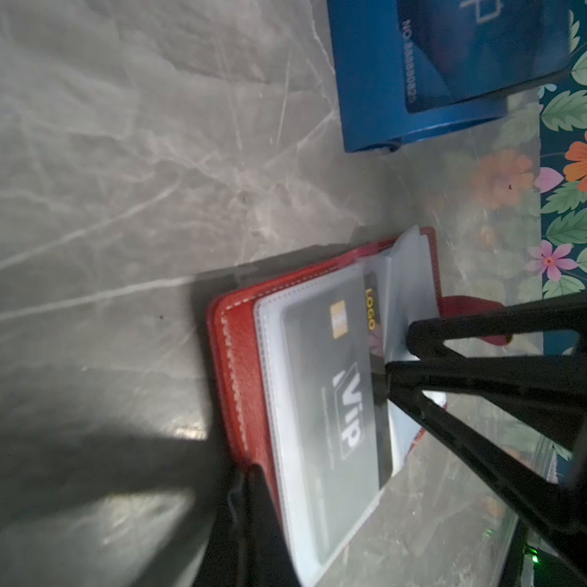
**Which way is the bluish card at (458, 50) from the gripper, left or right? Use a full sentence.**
The bluish card at (458, 50) is positioned to the gripper's right.

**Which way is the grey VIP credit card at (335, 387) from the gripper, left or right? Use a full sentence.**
The grey VIP credit card at (335, 387) is positioned to the gripper's right.

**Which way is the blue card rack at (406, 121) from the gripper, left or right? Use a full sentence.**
The blue card rack at (406, 121) is positioned to the gripper's right.

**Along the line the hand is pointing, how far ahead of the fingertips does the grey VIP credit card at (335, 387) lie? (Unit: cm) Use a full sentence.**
Measured along the approach axis, the fingertips are short of the grey VIP credit card at (335, 387) by 2.7 centimetres.

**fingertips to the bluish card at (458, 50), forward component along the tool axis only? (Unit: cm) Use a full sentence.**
The approach-axis offset between the TCP and the bluish card at (458, 50) is 7.9 centimetres.

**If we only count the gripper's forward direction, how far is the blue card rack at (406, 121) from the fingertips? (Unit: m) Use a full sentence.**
The forward distance from the fingertips along the tool axis to the blue card rack at (406, 121) is 0.074 metres.

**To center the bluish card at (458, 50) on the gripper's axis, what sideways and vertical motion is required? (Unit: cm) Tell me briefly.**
Shift 7.3 centimetres right and 10.8 centimetres up.

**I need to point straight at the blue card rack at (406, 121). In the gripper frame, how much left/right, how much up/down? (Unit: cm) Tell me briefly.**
The gripper should go 5.7 centimetres right and 8.7 centimetres up.

